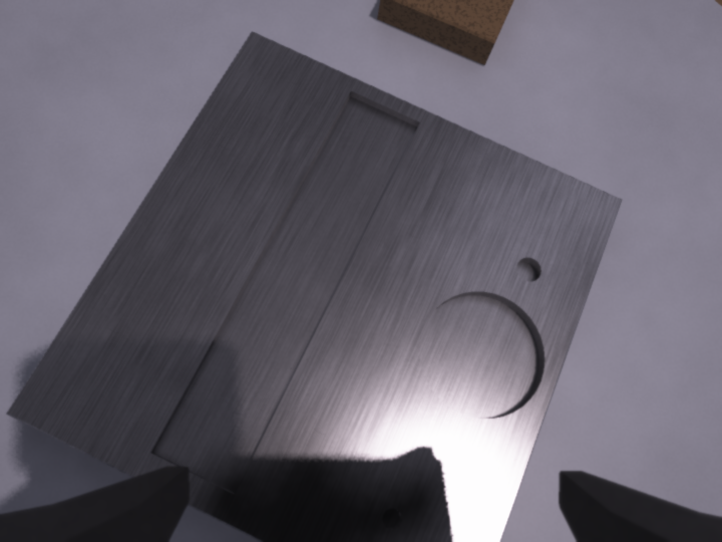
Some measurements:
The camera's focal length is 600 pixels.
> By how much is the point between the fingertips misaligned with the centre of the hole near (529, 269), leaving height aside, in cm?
9.2
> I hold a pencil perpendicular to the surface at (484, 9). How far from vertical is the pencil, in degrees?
0
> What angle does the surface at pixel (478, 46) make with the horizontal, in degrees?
90
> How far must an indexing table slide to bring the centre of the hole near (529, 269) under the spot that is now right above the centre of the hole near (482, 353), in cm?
3.5
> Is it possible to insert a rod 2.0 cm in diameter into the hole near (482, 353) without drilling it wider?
yes
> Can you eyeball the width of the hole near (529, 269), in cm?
0.9
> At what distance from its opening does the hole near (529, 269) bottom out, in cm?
0.5
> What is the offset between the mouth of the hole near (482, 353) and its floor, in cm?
0.5
